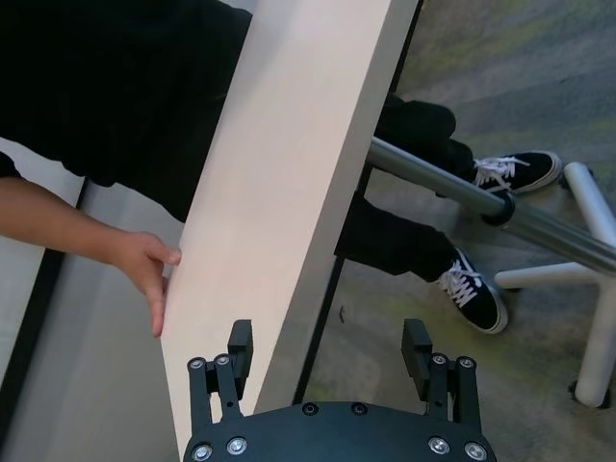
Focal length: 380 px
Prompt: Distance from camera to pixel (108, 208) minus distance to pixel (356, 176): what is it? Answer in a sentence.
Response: It's 101.9 centimetres farther away.

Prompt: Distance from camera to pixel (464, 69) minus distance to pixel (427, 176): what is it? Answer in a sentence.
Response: It's 83.2 centimetres farther away.

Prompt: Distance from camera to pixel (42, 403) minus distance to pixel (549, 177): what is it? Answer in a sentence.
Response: It's 30.8 centimetres farther away.

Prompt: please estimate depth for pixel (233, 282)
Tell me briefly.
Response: Close to 28.9 centimetres.

